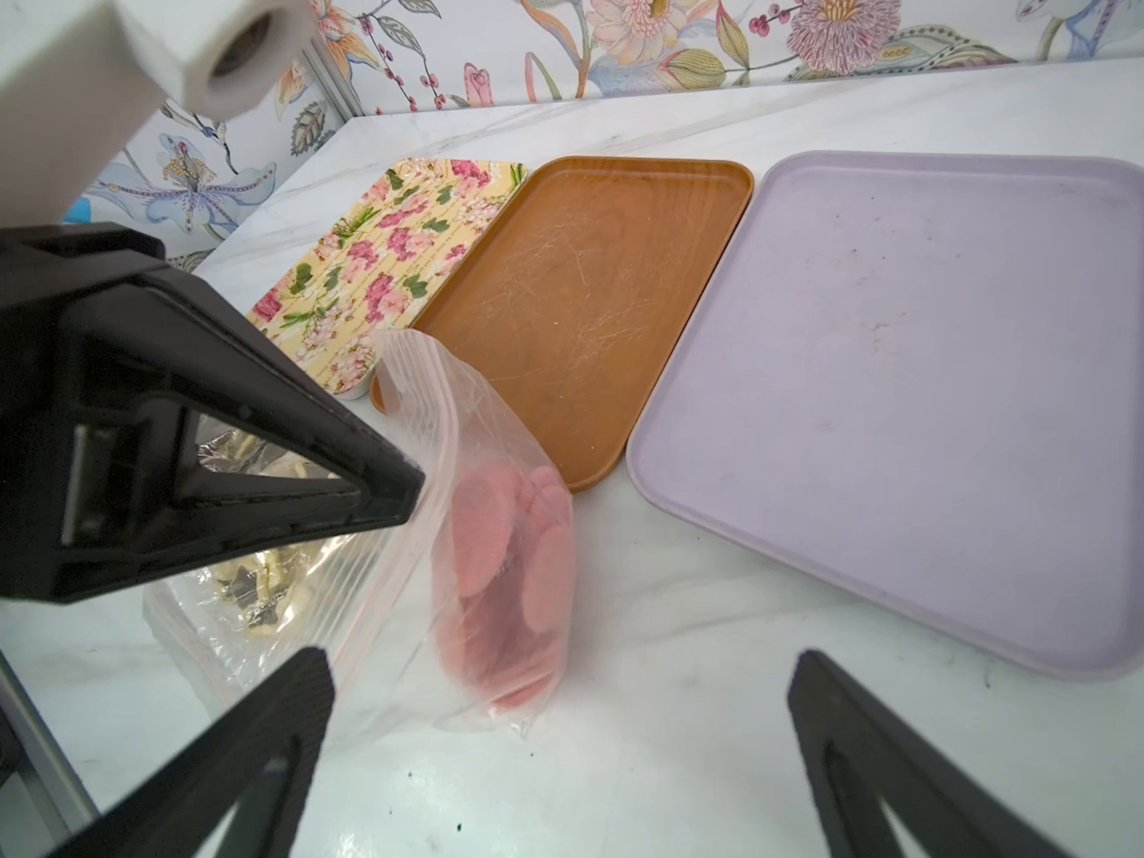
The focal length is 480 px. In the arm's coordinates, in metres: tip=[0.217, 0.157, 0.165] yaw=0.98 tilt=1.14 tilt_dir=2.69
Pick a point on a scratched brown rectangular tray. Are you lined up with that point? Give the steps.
Scratched brown rectangular tray: at (564, 305)
Where the gripper would land if lowered straight down: (663, 753)
Offset right in the image ~ -0.044 m
Offset up in the image ~ 0.278 m
Image right, in the arm's axes = (cos(yaw), sin(yaw)) = (cos(0.98), sin(0.98)) = (0.557, 0.830)
Image up, in the arm's axes = (-sin(yaw), cos(yaw)) = (-0.830, 0.557)
Move = offset right * image right + offset up * image up = -0.044 * (0.557, 0.830) + 0.278 * (-0.830, 0.557) = (-0.255, 0.118) m
Target = tip + move = (0.217, 0.157) + (-0.255, 0.118) = (-0.038, 0.275) m
Distance to move = sqrt((-0.255)**2 + 0.118**2) = 0.281 m
Lined up (within 0.02 m)? 0.281 >= 0.02, so no
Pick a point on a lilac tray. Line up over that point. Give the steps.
Lilac tray: at (902, 415)
Where the gripper would land if lowered straight down: (663, 753)
Offset right in the image ~ 0.145 m
Offset up in the image ~ 0.139 m
Image right, in the arm's axes = (cos(yaw), sin(yaw)) = (cos(0.98), sin(0.98)) = (0.557, 0.830)
Image up, in the arm's axes = (-sin(yaw), cos(yaw)) = (-0.830, 0.557)
Move = offset right * image right + offset up * image up = 0.145 * (0.557, 0.830) + 0.139 * (-0.830, 0.557) = (-0.035, 0.198) m
Target = tip + move = (0.217, 0.157) + (-0.035, 0.198) = (0.182, 0.355) m
Distance to move = sqrt((-0.035)**2 + 0.198**2) = 0.201 m
Already lined up (within 0.02 m)? 0.201 >= 0.02, so no
